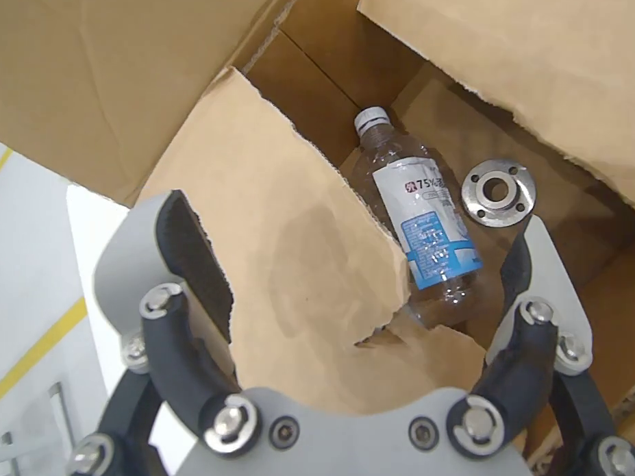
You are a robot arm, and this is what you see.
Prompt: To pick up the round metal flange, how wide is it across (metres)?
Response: 0.057 m

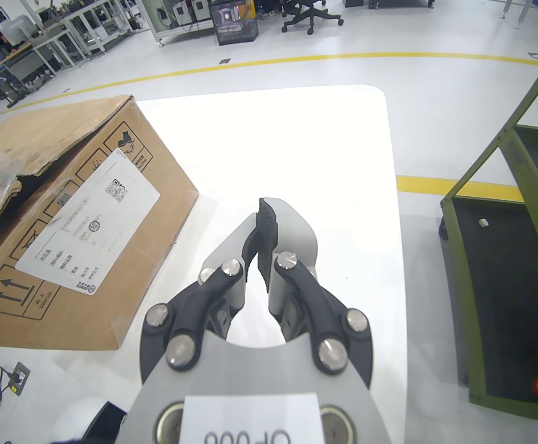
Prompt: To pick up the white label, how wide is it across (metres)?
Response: 0.074 m

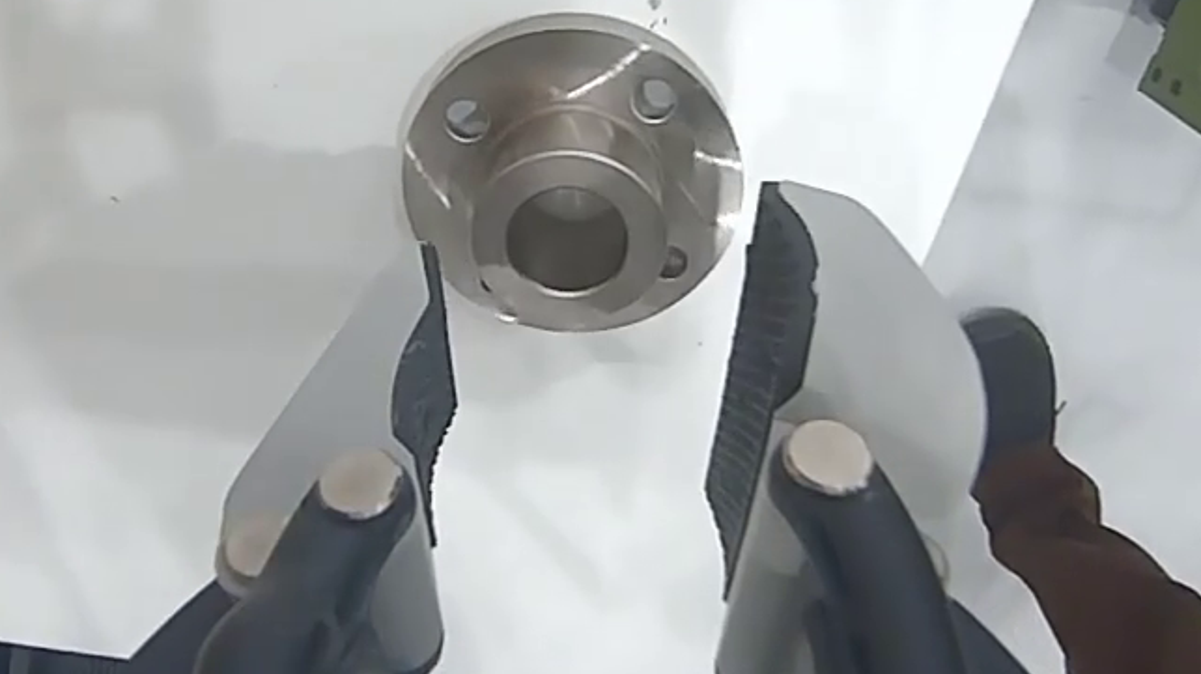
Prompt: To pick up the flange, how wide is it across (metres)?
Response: 0.055 m

